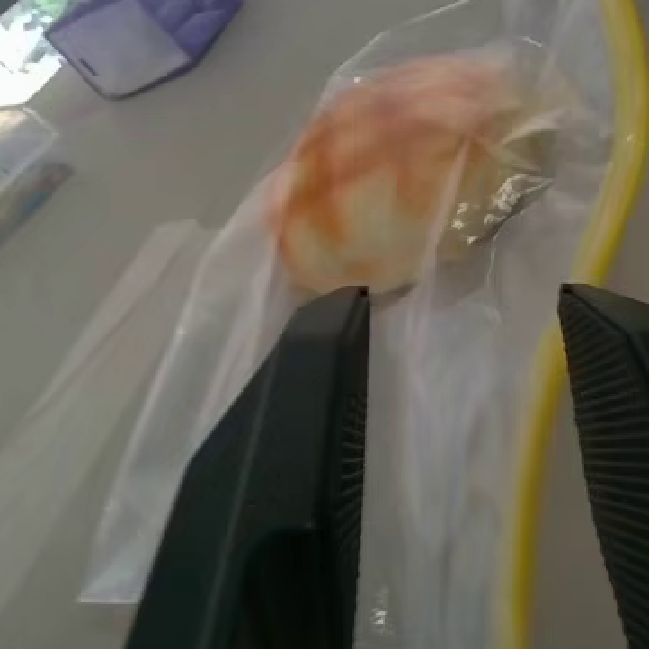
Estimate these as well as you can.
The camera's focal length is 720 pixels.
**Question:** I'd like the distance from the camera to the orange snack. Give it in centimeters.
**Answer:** 20.8 centimeters

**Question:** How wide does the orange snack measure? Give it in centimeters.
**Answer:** 8.6 centimeters

